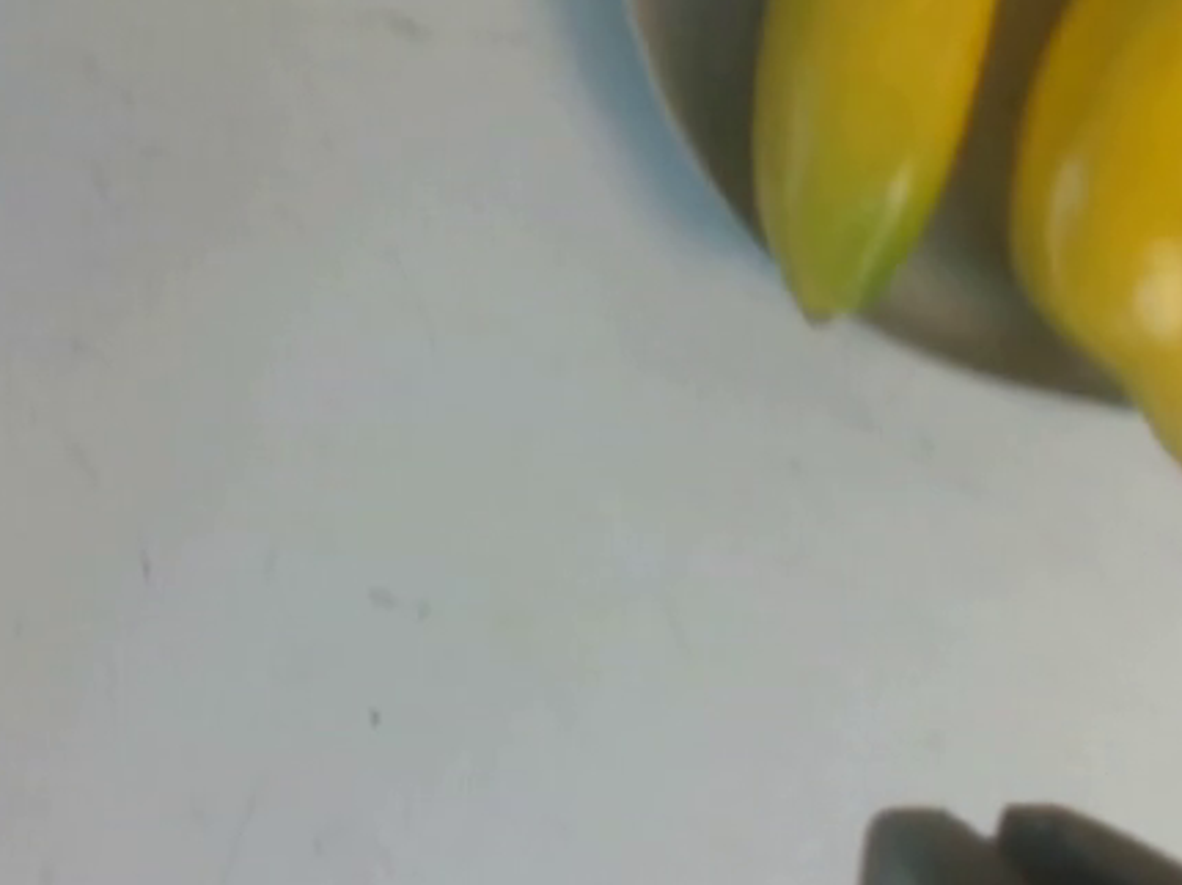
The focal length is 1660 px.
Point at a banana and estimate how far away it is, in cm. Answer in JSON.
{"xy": [881, 23], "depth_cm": 26.1}
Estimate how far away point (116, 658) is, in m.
0.340
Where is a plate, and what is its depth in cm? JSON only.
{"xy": [957, 309], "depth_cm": 30.1}
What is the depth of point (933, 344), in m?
0.302
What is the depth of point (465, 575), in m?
0.328
